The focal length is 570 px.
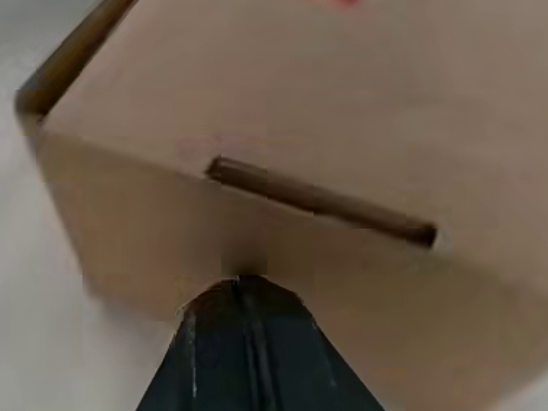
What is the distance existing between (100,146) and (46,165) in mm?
16

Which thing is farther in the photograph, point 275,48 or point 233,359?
point 275,48

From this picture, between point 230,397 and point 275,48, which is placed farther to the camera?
point 275,48

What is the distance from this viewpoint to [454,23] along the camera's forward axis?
0.367ft

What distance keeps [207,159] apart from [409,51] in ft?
0.143

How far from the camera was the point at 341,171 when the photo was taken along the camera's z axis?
0.083m

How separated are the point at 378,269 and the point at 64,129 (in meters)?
0.052

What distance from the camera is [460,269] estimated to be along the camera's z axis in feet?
0.273

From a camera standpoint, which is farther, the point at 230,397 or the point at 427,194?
the point at 427,194

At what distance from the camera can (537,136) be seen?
0.101 metres

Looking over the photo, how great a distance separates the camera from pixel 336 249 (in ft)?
0.275

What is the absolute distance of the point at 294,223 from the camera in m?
0.082

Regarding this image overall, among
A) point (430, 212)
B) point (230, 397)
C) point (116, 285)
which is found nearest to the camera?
point (230, 397)

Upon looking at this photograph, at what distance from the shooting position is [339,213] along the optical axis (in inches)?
3.22

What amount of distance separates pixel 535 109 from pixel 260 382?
0.072 metres

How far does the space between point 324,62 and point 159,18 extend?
3.0 cm

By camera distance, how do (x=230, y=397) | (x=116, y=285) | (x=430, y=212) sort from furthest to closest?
(x=116, y=285) → (x=430, y=212) → (x=230, y=397)

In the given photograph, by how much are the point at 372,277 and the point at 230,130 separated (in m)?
0.030

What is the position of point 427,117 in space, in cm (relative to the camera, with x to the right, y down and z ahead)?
(2.4, -1.4, 9.4)

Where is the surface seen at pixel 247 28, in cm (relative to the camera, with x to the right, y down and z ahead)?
(-0.5, -3.0, 10.0)

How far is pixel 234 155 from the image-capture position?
0.271 ft

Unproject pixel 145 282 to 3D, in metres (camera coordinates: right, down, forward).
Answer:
(-0.026, 0.016, 0.113)

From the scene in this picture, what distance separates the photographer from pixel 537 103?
0.348 ft
